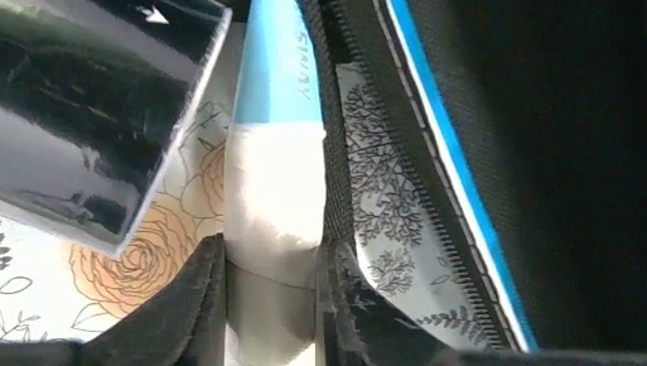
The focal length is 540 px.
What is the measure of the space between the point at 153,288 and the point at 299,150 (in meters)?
0.07

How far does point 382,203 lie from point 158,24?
10.7cm

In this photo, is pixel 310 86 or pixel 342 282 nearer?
pixel 342 282

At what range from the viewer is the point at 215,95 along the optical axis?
16.8 centimetres

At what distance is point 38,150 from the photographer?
101 mm

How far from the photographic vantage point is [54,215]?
107 millimetres

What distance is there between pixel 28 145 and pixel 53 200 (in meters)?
0.01

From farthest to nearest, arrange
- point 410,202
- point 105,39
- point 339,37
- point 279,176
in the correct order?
point 410,202 → point 339,37 → point 279,176 → point 105,39

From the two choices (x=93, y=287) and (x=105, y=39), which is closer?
(x=105, y=39)

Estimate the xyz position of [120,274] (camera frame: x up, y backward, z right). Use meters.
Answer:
(-0.028, -0.163, -0.063)

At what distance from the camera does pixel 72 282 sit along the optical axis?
158mm

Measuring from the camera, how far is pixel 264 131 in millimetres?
128

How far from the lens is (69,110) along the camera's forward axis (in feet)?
0.33

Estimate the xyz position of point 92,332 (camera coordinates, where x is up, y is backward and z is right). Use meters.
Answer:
(-0.046, -0.162, -0.071)

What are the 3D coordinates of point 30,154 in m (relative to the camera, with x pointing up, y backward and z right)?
(0.006, -0.101, -0.057)

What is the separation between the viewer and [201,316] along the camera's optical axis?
0.09 metres

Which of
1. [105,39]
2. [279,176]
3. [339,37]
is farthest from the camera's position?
[339,37]

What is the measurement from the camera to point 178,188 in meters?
0.17

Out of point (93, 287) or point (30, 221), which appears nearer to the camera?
point (30, 221)

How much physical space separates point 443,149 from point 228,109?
0.219 ft

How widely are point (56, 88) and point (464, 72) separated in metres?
0.11

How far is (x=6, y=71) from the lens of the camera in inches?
3.86
